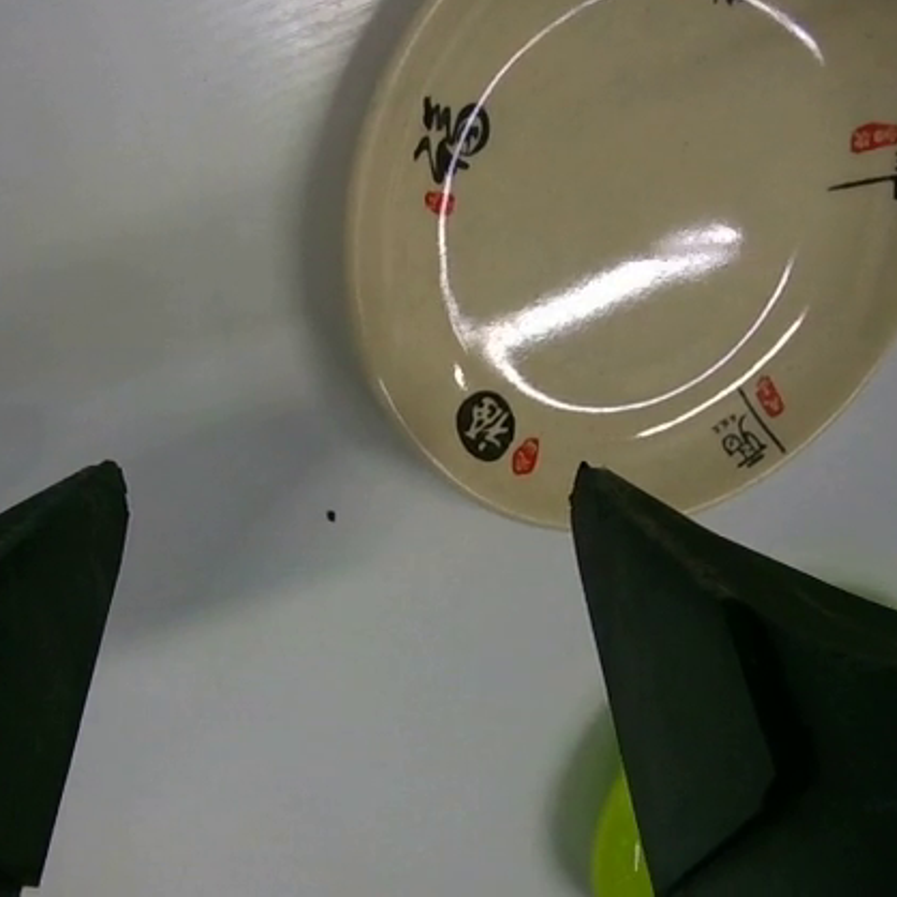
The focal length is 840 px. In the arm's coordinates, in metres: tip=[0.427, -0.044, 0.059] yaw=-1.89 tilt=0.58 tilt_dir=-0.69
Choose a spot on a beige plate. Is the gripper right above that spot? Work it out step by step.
Beige plate: at (655, 183)
Where the gripper would land: (304, 400)
Offset right in the image ≈ 0.084 m
Offset up in the image ≈ 0.046 m
Image right, in the arm's axes = (cos(yaw), sin(yaw)) = (cos(-1.89), sin(-1.89)) = (-0.314, -0.949)
Image up, in the arm's axes = (-sin(yaw), cos(yaw)) = (0.949, -0.314)
Move = offset right * image right + offset up * image up = 0.084 * (-0.314, -0.949) + 0.046 * (0.949, -0.314) = (0.017, -0.094) m
New position = tip + move = (0.427, -0.044) + (0.017, -0.094) = (0.444, -0.138) m
Distance to move = sqrt(0.017^2 + (-0.094)^2) = 0.096 m
Lined up (within 0.02 m)? 0.096 >= 0.02, so no
